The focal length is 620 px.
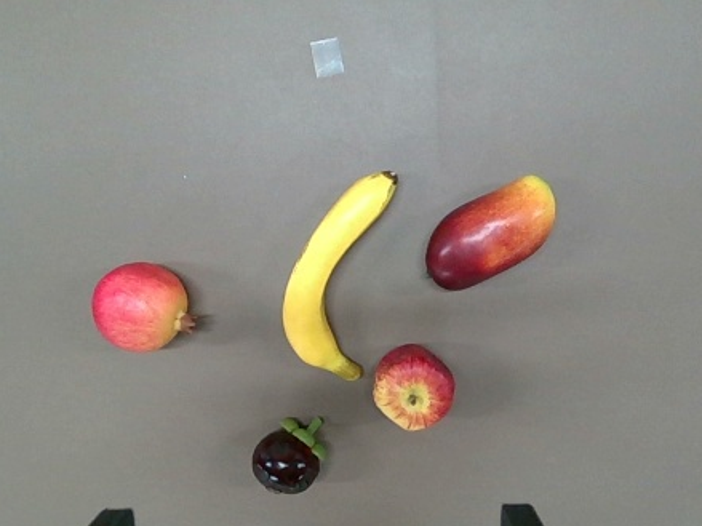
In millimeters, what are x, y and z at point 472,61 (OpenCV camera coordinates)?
(103, -170, 529)

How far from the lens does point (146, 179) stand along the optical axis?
1.842 feet

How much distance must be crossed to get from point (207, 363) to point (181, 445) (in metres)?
0.089

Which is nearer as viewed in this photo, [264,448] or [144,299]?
[144,299]

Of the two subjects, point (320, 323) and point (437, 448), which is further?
point (437, 448)

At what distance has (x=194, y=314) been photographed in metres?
0.579

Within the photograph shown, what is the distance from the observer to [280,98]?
543 millimetres

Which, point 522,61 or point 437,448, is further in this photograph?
point 437,448

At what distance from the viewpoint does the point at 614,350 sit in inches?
22.05

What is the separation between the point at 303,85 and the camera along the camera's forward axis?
540 millimetres

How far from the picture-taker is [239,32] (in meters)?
0.537

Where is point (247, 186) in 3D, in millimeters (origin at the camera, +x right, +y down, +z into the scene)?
(-92, -68, 557)

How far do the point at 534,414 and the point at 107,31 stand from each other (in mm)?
515

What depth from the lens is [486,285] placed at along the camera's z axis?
55.8cm

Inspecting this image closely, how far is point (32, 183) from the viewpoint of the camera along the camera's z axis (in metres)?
0.568

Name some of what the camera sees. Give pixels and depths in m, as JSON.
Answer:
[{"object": "banana", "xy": [328, 272], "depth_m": 0.539}, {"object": "apple", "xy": [413, 387], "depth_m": 0.515}]

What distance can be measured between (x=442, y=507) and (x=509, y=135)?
14.10 inches

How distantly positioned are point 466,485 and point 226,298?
0.292 m
